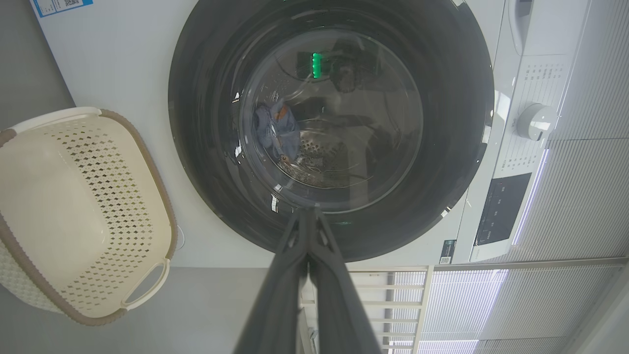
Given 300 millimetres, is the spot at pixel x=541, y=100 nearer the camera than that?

no

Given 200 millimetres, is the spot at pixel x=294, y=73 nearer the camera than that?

no

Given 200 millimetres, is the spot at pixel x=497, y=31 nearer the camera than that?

no

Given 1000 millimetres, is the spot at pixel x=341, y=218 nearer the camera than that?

yes

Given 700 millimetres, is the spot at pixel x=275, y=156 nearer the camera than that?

yes

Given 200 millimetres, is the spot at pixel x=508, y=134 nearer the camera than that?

no

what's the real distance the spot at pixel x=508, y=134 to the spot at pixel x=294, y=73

368 millimetres

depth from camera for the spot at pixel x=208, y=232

515 millimetres

